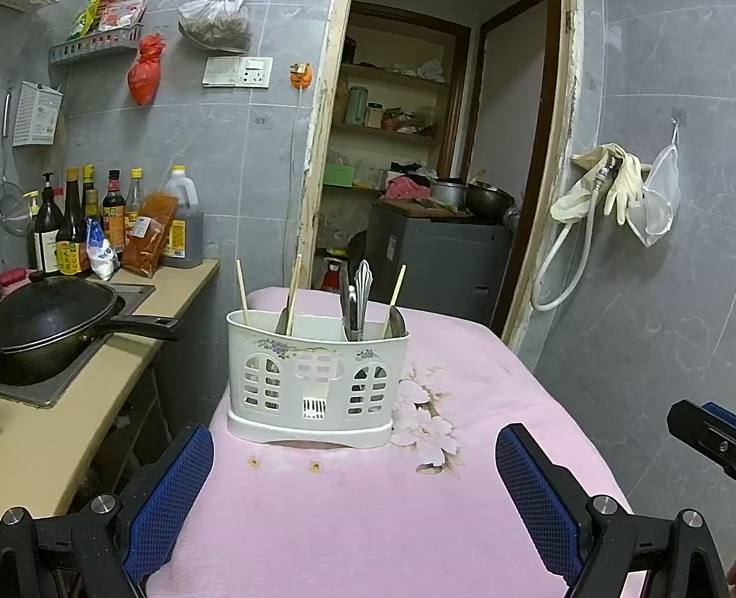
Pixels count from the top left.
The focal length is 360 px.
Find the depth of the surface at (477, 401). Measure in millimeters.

496 mm.

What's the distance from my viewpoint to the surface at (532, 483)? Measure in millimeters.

79 mm.

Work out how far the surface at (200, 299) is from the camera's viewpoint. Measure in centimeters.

94.9 cm.

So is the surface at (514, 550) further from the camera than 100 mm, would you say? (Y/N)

Y.

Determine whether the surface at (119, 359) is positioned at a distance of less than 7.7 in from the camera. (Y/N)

N.

